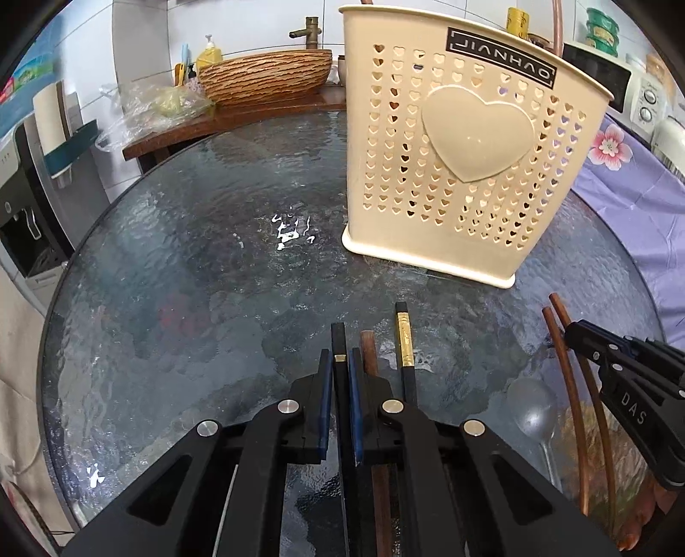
the spot at pixel column 183, row 185/the cream perforated utensil holder located at column 463, row 163 closer to camera: cream perforated utensil holder located at column 463, row 163
the black chopstick located at column 338, row 339 depth value (m): 0.137
farther of the woven basket located at column 266, row 82 and the spot at pixel column 504, row 192: woven basket located at column 266, row 82
